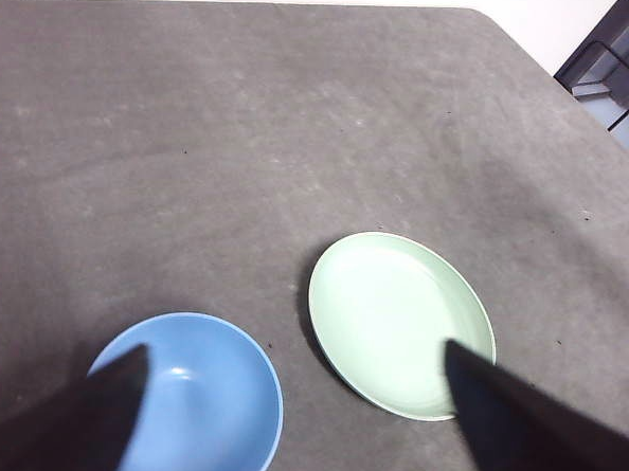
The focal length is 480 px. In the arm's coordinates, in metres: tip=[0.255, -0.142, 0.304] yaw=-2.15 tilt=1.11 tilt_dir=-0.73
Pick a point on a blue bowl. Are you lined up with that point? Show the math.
Blue bowl: pixel (199, 402)
Spot straight below the gripper: below the picture
Error right in the picture ≈ -0.004 m
Error up in the picture ≈ 0.098 m
Picture right, in the arm's axes = (cos(yaw), sin(yaw)) = (cos(-2.15), sin(-2.15)) = (-0.547, -0.837)
Picture up, in the arm's axes = (-sin(yaw), cos(yaw)) = (0.837, -0.547)
Move = error right * picture right + error up * picture up = -0.004 * (-0.547, -0.837) + 0.098 * (0.837, -0.547) = (0.084, -0.050) m
Target = tip + move = (0.255, -0.142) + (0.084, -0.050) = (0.339, -0.192) m
Distance to move = sqrt(0.084^2 + (-0.050)^2) = 0.098 m
Lined up (within 0.02 m)? 0.098 >= 0.02, so no
